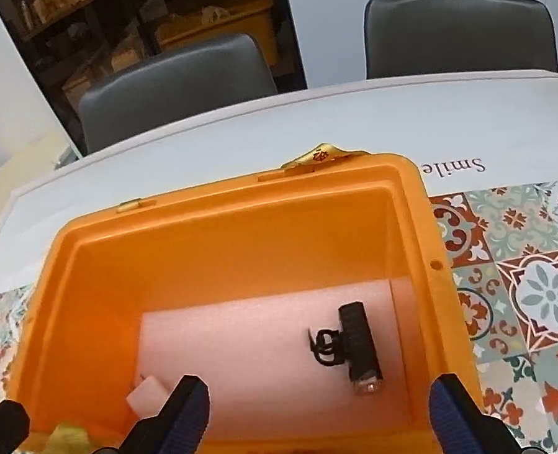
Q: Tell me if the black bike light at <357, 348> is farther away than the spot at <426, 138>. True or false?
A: False.
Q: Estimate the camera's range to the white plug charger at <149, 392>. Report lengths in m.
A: 0.299 m.
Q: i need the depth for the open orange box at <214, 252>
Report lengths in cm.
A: 31.0 cm.
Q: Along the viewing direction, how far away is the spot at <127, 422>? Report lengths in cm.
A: 30.6 cm.
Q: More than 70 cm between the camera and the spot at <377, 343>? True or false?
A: False.
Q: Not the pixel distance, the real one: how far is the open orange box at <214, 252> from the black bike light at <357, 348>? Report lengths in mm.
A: 137 mm.
